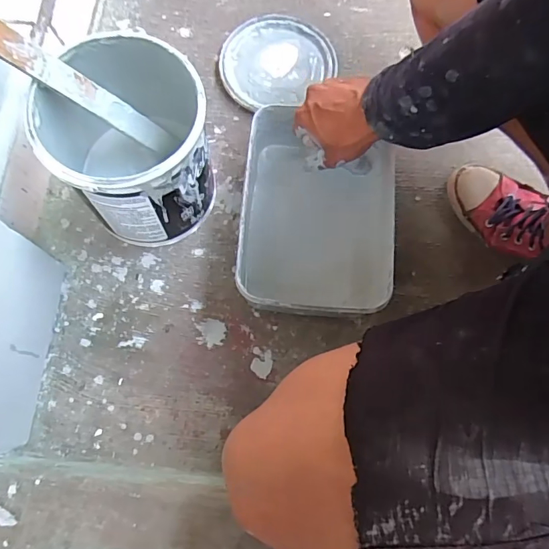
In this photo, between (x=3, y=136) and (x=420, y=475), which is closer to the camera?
(x=420, y=475)

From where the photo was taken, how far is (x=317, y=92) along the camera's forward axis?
1.553 feet

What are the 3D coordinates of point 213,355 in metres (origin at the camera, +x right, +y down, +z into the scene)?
(-0.080, 0.108, 0.591)

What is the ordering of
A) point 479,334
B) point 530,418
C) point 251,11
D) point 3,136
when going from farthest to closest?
point 251,11 → point 3,136 → point 479,334 → point 530,418

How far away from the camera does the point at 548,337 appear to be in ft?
0.976

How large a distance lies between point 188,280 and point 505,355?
42.4 centimetres

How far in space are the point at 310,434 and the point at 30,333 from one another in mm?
417

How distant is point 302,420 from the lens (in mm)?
345

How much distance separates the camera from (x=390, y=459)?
0.297 m

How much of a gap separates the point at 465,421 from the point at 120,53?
1.672 feet

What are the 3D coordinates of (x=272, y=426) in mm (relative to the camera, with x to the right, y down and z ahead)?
(-1, 124, 359)

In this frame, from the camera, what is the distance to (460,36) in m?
0.353

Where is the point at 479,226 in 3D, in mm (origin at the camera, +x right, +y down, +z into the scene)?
(288, -66, 628)

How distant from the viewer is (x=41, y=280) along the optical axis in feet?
1.934

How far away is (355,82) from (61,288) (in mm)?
447

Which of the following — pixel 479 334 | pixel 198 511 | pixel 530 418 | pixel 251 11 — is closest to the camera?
pixel 530 418

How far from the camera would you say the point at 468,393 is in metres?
0.294

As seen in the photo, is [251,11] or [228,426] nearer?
[228,426]

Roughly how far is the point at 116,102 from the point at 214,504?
45.9cm

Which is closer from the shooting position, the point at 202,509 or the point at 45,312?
the point at 202,509

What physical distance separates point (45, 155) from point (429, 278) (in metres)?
0.493

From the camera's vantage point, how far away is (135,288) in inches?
24.13

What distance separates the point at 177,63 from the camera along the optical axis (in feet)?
1.704
